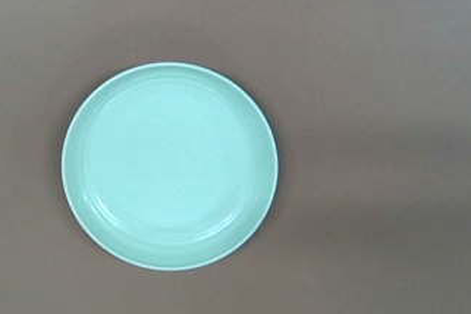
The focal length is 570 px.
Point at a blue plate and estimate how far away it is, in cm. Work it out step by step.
Pixel: (170, 169)
Opposite edges: (62, 166), (276, 166)
Size in the image = 276 - 62 = 214 px
Physical size ~ 19.8 cm
Depth = focal length * physical size / size in the image = 570 * 19.8 / 214 = 52.7 cm
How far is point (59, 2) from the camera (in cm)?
51.5
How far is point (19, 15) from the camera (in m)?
0.518
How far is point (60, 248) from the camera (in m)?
0.565
